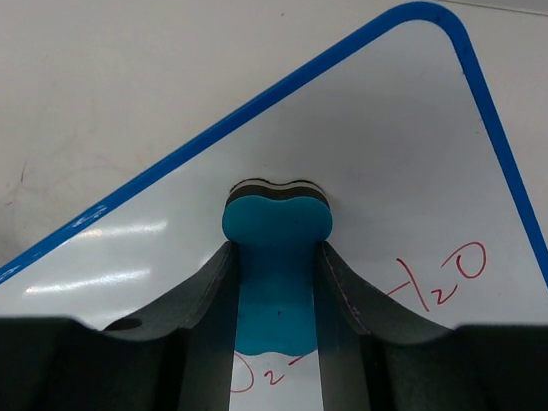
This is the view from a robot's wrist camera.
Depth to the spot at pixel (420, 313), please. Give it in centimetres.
19.0 centimetres

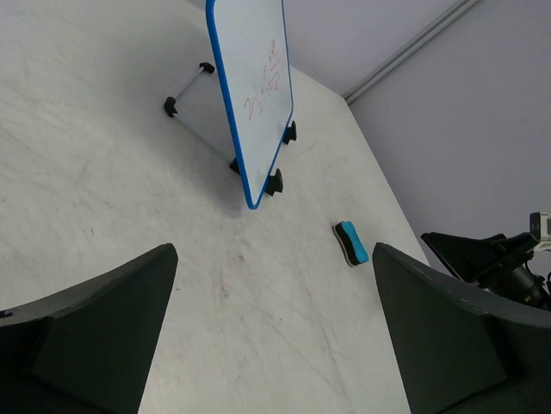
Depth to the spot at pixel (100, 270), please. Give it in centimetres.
25.0 centimetres

